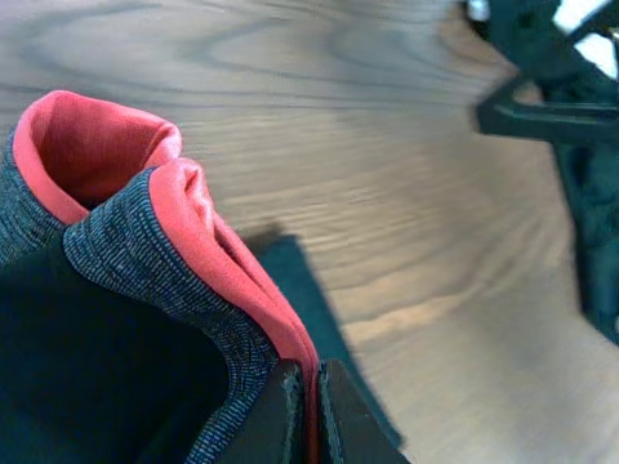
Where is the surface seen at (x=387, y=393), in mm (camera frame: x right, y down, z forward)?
(54, 111, 287)

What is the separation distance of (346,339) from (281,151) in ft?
0.475

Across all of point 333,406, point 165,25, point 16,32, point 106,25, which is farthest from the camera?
point 165,25

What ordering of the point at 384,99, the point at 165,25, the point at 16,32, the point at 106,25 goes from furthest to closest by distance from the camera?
the point at 384,99, the point at 165,25, the point at 106,25, the point at 16,32

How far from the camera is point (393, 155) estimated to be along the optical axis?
1.230 ft

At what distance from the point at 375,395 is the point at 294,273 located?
0.099 meters

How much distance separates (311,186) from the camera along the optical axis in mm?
318

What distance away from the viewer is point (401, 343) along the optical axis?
30.7 cm

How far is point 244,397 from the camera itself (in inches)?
4.41

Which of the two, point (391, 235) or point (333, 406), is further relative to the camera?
point (391, 235)

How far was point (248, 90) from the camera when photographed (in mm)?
321

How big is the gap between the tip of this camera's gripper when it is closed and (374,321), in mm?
215

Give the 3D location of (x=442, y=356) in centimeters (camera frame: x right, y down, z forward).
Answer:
(10.3, 9.6, 32.2)

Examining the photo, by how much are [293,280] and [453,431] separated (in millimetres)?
163

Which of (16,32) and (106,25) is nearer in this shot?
(16,32)

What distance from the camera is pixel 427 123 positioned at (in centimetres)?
41.6

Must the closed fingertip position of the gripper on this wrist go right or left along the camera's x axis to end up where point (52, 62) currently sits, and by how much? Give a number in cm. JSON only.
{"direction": "left", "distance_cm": 15.7}

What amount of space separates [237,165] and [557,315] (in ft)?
1.123

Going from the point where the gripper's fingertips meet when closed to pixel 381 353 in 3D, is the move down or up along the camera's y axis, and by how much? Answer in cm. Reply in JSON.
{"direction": "down", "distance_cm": 5.2}

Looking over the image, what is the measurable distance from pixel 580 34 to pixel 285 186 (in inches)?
7.74

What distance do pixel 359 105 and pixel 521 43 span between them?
0.294 m

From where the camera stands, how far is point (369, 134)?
0.369 metres

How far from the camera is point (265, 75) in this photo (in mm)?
334

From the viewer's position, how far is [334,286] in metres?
0.297

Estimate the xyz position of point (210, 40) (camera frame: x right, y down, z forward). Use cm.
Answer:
(-7.5, -14.6, 31.9)

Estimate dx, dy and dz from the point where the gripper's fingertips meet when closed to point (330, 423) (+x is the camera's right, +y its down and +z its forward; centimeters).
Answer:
(0.4, -0.4, -3.0)

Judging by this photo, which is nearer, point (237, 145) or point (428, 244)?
point (237, 145)
